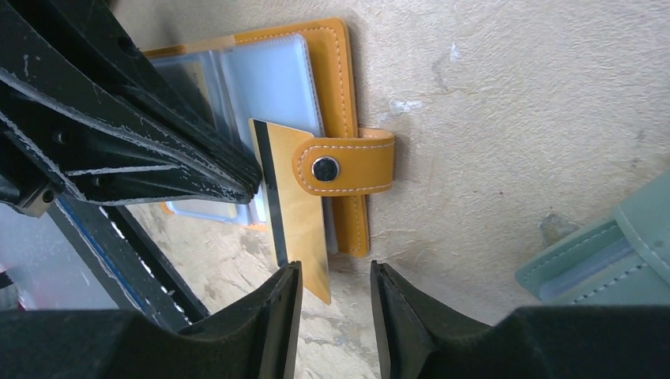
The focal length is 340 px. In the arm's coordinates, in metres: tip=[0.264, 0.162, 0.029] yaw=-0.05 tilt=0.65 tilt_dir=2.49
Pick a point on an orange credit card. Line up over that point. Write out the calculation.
Orange credit card: pixel (303, 228)
Where the gripper would land: (359, 254)
Offset right in the image ~ -0.022 m
Offset up in the image ~ 0.014 m
Image right, in the arm's axes = (cos(yaw), sin(yaw)) = (cos(-0.05), sin(-0.05)) = (0.999, -0.050)
Image up, in the arm's axes = (-sin(yaw), cos(yaw)) = (0.050, 0.999)
Move = offset right * image right + offset up * image up = -0.022 * (0.999, -0.050) + 0.014 * (0.050, 0.999) = (-0.021, 0.015) m
Target = tip + move = (0.264, 0.162) + (-0.021, 0.015) = (0.243, 0.177) m
Distance to move = sqrt((-0.021)**2 + 0.015**2) = 0.026 m
Already lined up (within 0.02 m)? 0.026 >= 0.02, so no
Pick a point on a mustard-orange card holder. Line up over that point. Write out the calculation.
Mustard-orange card holder: pixel (341, 71)
Where the gripper would land: (359, 254)
Offset right in the image ~ -0.006 m
Offset up in the image ~ 0.082 m
Image right, in the arm's axes = (cos(yaw), sin(yaw)) = (cos(-0.05), sin(-0.05)) = (0.999, -0.050)
Image up, in the arm's axes = (-sin(yaw), cos(yaw)) = (0.050, 0.999)
Move = offset right * image right + offset up * image up = -0.006 * (0.999, -0.050) + 0.082 * (0.050, 0.999) = (-0.002, 0.082) m
Target = tip + move = (0.264, 0.162) + (-0.002, 0.082) = (0.262, 0.244) m
Distance to move = sqrt((-0.002)**2 + 0.082**2) = 0.082 m
Already lined up (within 0.02 m)? 0.082 >= 0.02, so no
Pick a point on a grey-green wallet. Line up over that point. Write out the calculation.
Grey-green wallet: pixel (608, 253)
Where the gripper would land: (359, 254)
Offset right in the image ~ 0.088 m
Offset up in the image ~ 0.034 m
Image right, in the arm's axes = (cos(yaw), sin(yaw)) = (cos(-0.05), sin(-0.05)) = (0.999, -0.050)
Image up, in the arm's axes = (-sin(yaw), cos(yaw)) = (0.050, 0.999)
Move = offset right * image right + offset up * image up = 0.088 * (0.999, -0.050) + 0.034 * (0.050, 0.999) = (0.090, 0.030) m
Target = tip + move = (0.264, 0.162) + (0.090, 0.030) = (0.354, 0.192) m
Distance to move = sqrt(0.090**2 + 0.030**2) = 0.095 m
Already lined up (within 0.02 m)? 0.095 >= 0.02, so no
